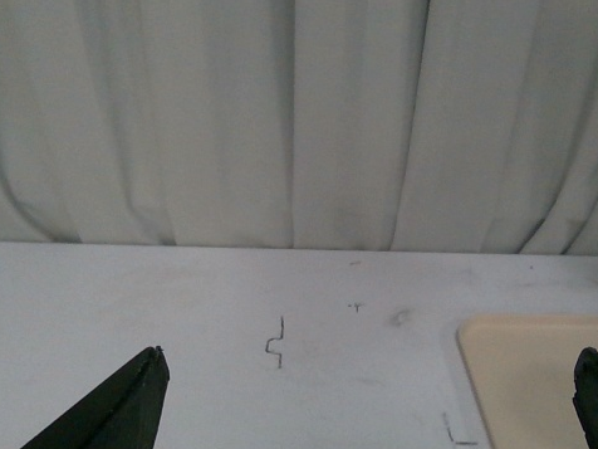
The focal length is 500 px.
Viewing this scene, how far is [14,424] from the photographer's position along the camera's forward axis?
0.392 m

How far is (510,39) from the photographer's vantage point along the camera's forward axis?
0.454 meters

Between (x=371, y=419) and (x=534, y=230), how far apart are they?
1.099 ft

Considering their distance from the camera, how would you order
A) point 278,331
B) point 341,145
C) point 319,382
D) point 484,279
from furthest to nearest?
1. point 484,279
2. point 341,145
3. point 278,331
4. point 319,382

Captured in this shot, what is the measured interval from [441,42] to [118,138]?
0.336m

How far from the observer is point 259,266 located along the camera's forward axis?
0.592 meters

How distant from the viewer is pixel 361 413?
1.304 feet

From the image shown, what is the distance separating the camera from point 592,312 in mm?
517

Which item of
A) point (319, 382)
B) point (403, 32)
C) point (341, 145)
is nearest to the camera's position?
point (319, 382)

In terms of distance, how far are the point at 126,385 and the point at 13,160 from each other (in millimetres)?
565

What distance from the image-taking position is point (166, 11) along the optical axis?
455mm

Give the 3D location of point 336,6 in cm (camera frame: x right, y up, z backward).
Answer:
(3.3, 19.0, -44.6)

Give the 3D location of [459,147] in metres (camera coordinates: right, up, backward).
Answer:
(0.166, 0.079, -0.516)

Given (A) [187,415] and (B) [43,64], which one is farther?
(B) [43,64]

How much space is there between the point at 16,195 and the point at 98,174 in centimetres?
11.6

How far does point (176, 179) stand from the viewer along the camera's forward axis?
0.555 meters

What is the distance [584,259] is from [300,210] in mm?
360

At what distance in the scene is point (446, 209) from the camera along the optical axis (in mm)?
566

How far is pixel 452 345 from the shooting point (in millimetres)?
469

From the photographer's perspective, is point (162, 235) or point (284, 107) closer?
point (284, 107)

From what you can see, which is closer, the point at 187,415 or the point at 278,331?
the point at 187,415

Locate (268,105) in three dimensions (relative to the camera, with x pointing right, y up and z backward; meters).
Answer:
(-0.030, 0.118, -0.503)

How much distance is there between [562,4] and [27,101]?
521 mm
